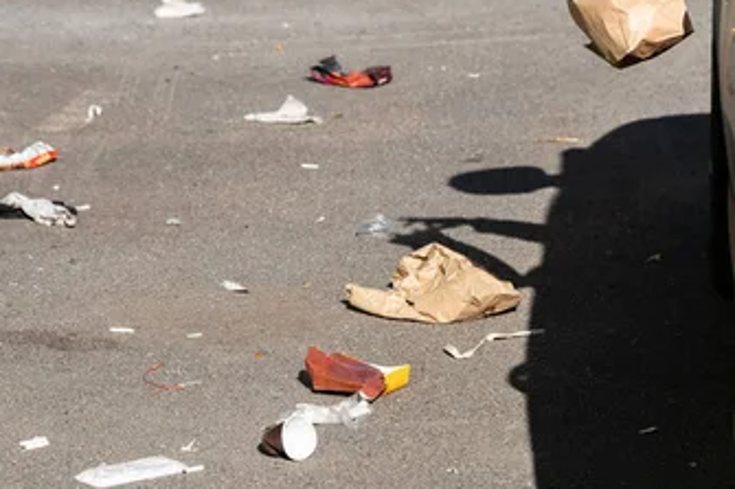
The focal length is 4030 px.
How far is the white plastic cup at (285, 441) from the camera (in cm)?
978.9
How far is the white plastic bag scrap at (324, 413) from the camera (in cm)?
1025.0
